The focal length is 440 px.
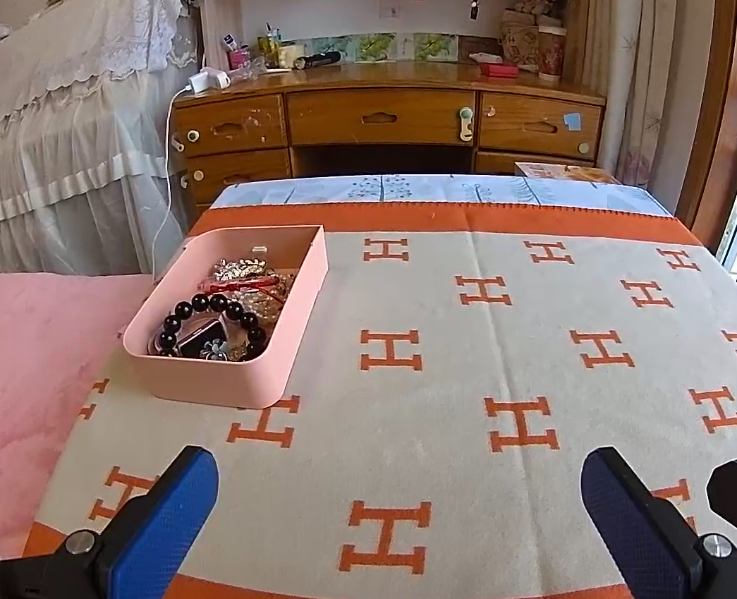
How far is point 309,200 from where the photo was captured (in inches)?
22.38

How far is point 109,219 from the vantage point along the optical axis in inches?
47.31

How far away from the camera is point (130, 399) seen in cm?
30.3

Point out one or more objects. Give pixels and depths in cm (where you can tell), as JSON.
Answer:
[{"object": "black bead bracelet", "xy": [216, 305]}, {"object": "pink box", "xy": [228, 372], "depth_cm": 27.1}, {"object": "orange-bordered blanket", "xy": [468, 401], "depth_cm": 28.7}, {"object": "wooden desk", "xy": [391, 115], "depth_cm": 104.7}]

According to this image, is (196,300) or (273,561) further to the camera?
(196,300)

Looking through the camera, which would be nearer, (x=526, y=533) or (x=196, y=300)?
(x=526, y=533)

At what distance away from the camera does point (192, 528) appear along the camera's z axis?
89mm

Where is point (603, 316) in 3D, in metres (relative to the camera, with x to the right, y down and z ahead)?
(0.210, 0.013, 0.348)

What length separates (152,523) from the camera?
74 mm

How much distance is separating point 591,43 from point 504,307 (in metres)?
1.071

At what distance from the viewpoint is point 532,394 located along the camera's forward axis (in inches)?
11.28

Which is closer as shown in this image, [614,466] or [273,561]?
[614,466]

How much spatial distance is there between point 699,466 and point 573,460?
0.100 m

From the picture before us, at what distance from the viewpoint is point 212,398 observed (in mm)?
290

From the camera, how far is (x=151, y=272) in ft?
4.178

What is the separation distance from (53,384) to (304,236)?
437mm

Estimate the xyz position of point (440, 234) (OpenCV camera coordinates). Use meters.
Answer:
(0.078, -0.072, 0.469)

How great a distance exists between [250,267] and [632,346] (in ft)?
1.173
